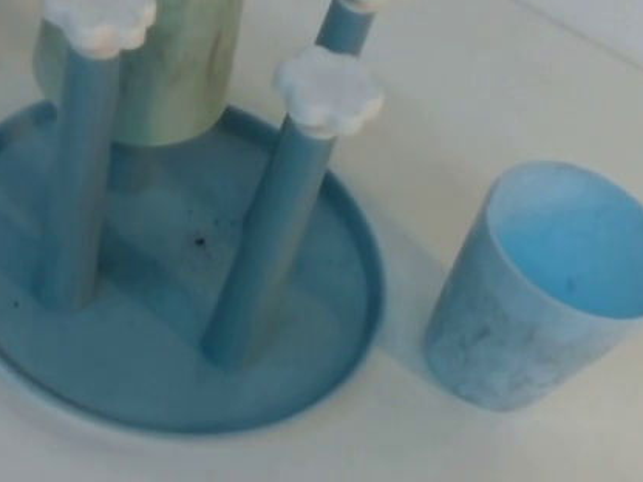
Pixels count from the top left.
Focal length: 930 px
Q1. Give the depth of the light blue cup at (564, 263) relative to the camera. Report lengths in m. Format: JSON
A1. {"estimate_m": 0.398}

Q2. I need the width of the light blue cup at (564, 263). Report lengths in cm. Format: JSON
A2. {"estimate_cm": 6.8}

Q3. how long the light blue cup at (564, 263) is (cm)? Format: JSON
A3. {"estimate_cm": 10.2}

